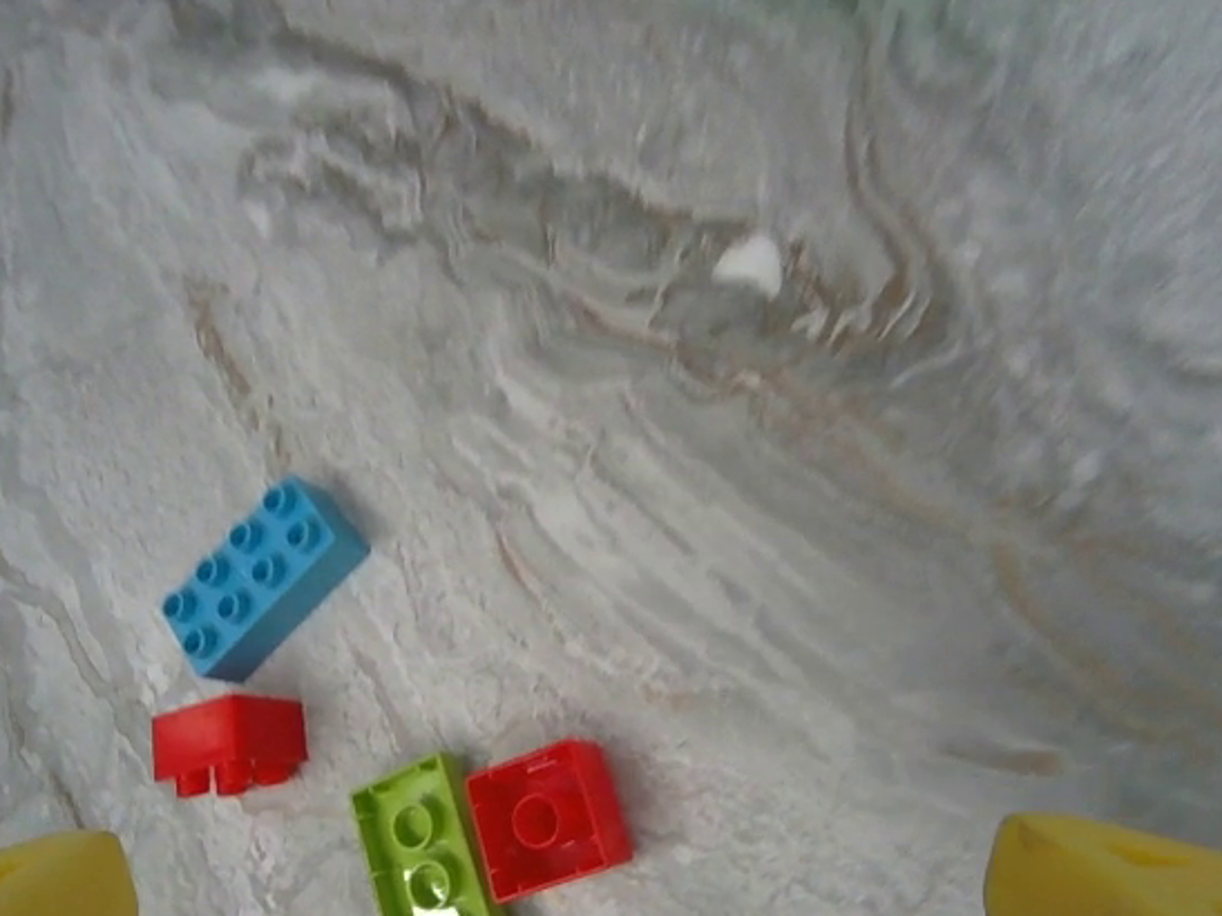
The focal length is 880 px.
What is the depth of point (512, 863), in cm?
21.5
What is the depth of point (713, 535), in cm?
23.8
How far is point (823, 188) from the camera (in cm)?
25.2
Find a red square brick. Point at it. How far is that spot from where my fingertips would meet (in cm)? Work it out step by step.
Where the fingertips would meet: at (560, 865), depth ≈ 9.3 cm
Red square brick: at (543, 818), depth ≈ 21.8 cm
Ahead = object depth - fingertip depth = 21.8 - 9.3 = 12.5 cm
Right of the fingertips ≈ -0.3 cm
Down from the fingertips ≈ 3.6 cm
Total distance = √(ahead² + right² + down²) = √(12.5² + (-0.3)² + 3.6²) = 13.0 cm
